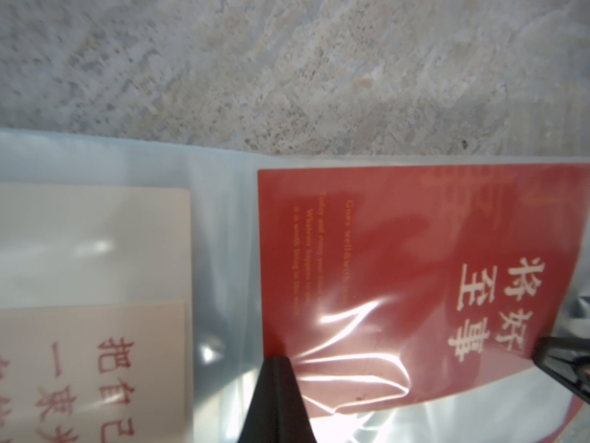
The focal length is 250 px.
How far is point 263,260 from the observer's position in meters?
0.090

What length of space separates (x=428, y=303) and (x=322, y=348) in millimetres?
50

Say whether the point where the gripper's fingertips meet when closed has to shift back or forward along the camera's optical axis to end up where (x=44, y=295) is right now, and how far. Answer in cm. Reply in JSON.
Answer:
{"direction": "back", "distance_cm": 2.5}

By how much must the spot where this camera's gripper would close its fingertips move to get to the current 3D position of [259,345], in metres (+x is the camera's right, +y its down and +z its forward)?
(-0.007, -0.006, 0.001)

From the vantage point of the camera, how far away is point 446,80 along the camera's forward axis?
12.9 cm

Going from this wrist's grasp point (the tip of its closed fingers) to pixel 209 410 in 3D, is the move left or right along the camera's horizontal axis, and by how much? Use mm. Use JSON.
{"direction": "left", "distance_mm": 26}

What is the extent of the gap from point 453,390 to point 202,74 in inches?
6.83

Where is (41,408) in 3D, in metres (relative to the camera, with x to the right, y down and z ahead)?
(-0.077, 0.053, 0.068)

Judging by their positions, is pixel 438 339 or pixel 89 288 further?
pixel 438 339

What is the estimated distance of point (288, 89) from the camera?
0.326ft

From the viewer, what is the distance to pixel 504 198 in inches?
4.56

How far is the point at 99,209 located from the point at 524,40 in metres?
0.218

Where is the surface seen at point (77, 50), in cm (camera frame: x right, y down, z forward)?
(-6.8, -5.0, 7.3)

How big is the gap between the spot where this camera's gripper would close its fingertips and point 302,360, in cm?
1.2

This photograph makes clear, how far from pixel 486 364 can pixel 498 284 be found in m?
0.040

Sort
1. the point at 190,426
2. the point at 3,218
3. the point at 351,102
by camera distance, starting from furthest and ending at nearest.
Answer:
the point at 351,102, the point at 190,426, the point at 3,218

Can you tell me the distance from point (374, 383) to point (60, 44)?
0.165 meters

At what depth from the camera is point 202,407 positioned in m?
0.090

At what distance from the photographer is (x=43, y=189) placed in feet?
0.226

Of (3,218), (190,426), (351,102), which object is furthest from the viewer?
(351,102)

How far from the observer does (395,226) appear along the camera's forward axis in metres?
0.103

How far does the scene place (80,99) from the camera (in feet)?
0.244

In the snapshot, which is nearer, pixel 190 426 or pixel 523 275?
pixel 190 426

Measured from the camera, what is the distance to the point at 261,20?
3.65 inches

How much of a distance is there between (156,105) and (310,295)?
8.5cm

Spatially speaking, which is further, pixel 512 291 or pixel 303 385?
pixel 512 291

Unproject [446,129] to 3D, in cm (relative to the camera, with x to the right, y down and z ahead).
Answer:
(7.6, -4.4, 13.2)
